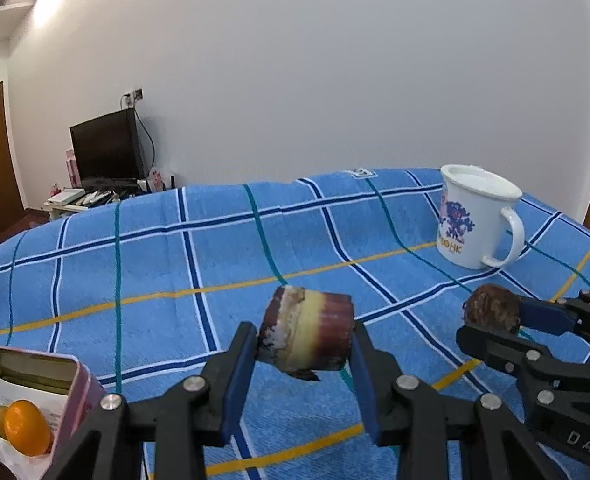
Input: Locate an open pink tin box with one point. Not visible? Then just say "not visible".
Output: (87,399)
Input: Estimate the distance from the camera to the blue checked cloth seen at (170,274). Not visible? Then just say "not visible".
Output: Around 10.0 inches
Input: Is the surface at (222,450) nearer to the point the photo was taken from than the surface at (460,258)? Yes or no?
Output: Yes
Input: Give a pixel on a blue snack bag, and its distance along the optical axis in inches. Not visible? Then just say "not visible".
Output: not visible
Input: Any idea how far the surface at (179,225) is from the surface at (64,260)?
Output: Around 5.5 inches
Input: From the camera's point of view, which is nearer: the surface at (296,215) or the white lidded mug? Not visible? Then just say "not visible".
Output: The white lidded mug
